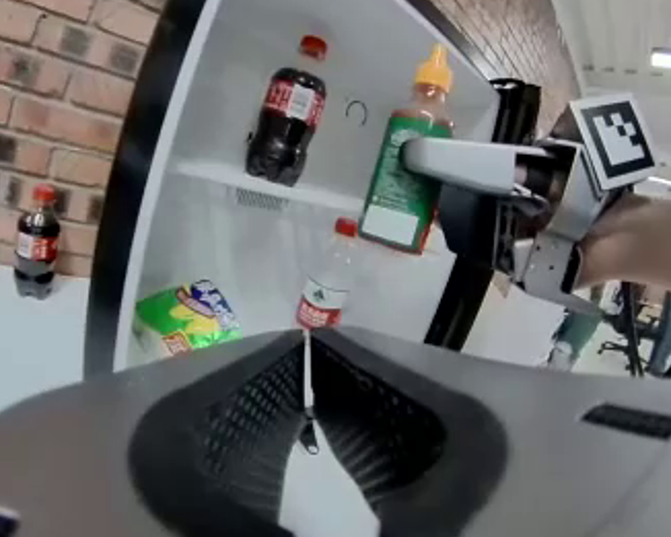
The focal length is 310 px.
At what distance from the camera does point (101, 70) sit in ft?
1.01

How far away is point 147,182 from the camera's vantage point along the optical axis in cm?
16.0

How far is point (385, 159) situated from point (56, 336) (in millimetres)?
398

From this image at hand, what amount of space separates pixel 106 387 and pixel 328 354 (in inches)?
2.54

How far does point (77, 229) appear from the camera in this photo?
390 mm

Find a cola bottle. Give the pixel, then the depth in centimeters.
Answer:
(287, 112), 26.8 centimeters

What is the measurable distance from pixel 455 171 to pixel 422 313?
0.29 meters

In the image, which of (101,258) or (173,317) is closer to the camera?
(101,258)

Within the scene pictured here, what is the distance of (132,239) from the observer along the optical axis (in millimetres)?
172

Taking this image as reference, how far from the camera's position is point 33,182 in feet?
1.05

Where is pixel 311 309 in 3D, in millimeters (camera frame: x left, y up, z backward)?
(30, -54, -414)

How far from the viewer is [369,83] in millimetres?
395

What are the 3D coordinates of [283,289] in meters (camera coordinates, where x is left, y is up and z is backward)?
(0.076, -0.031, -0.461)

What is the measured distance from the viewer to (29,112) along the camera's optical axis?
0.27 metres

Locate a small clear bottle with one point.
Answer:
(324, 299)

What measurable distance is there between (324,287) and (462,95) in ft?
1.04

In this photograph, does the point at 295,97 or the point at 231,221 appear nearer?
the point at 295,97

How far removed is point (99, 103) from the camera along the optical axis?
1.082 ft

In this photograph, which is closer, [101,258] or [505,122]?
[101,258]
